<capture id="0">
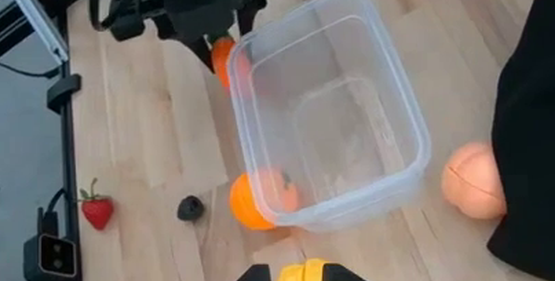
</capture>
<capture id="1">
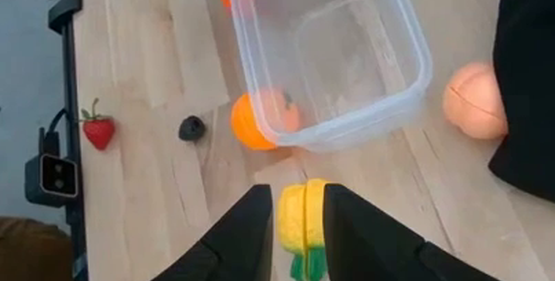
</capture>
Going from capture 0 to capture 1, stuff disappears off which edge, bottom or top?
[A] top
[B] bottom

A

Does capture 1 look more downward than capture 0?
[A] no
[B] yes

B

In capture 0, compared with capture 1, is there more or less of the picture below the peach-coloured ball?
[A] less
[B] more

A

